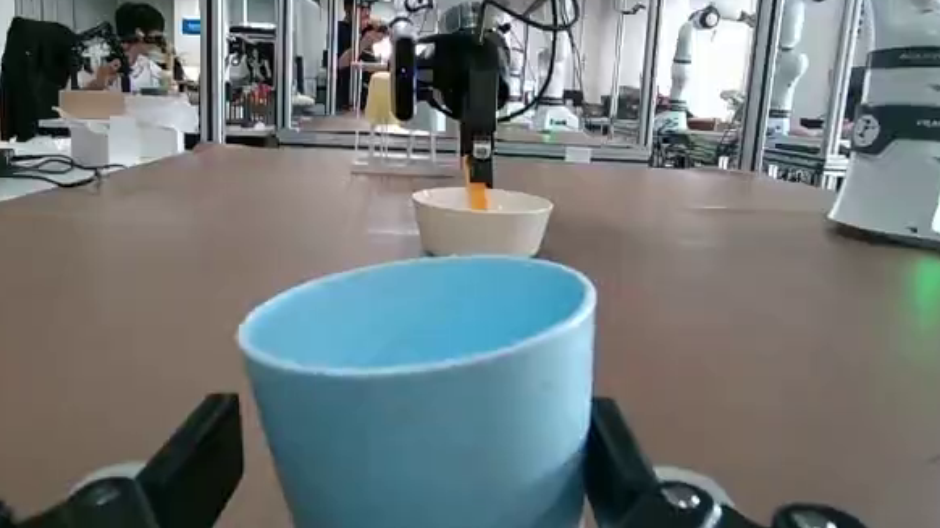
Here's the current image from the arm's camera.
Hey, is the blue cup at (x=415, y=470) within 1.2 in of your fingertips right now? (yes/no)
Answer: No.
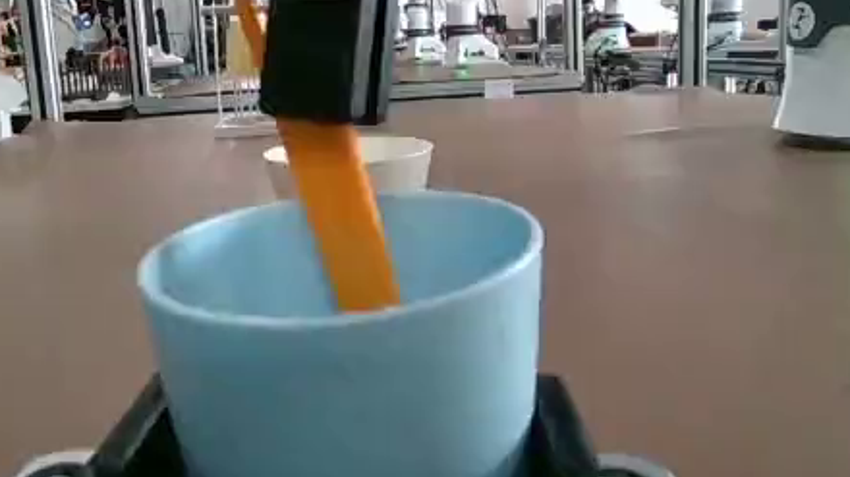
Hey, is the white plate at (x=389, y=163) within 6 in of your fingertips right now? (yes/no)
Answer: No.
